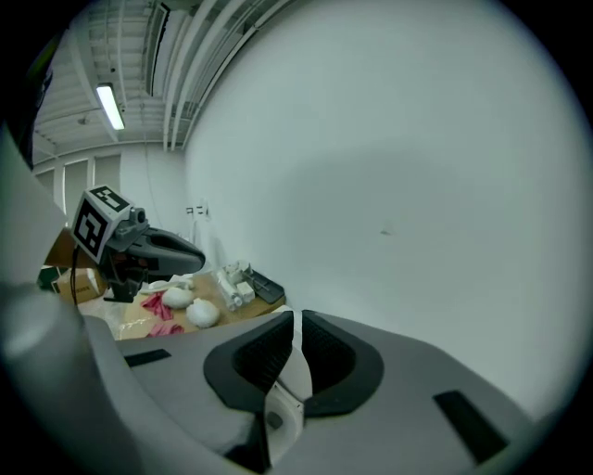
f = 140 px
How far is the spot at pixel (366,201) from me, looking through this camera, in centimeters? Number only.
35.6
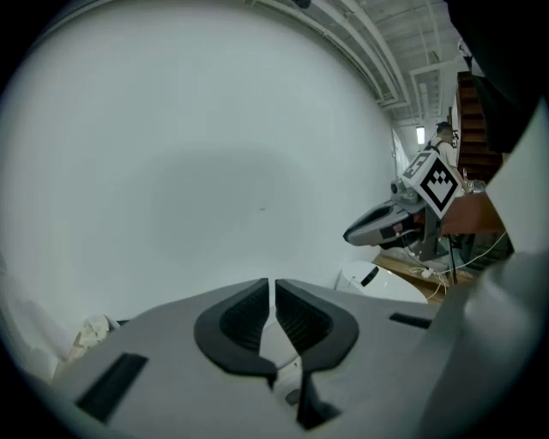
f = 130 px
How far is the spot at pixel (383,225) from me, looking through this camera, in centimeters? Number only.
14.4
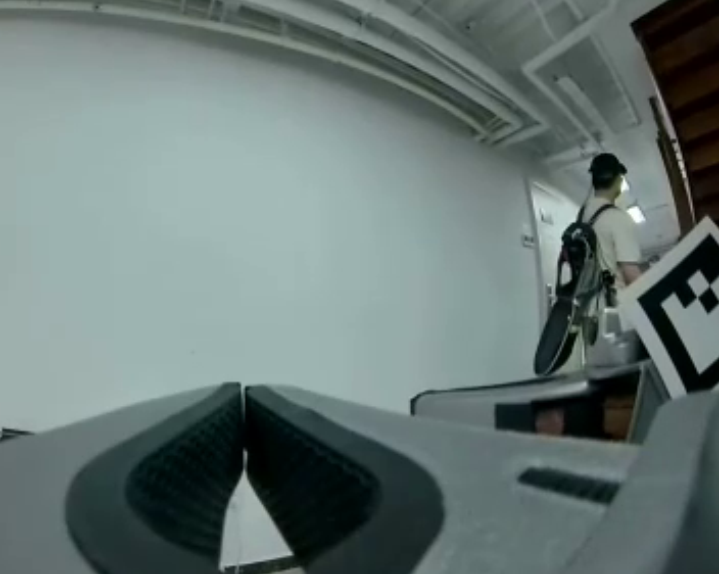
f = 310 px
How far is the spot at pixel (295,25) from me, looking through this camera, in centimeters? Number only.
125.3
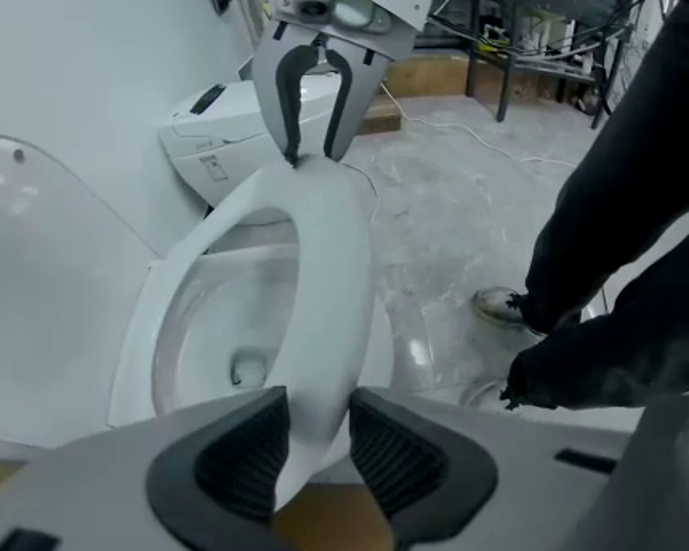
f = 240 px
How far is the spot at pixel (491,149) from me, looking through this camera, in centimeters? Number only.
104.0
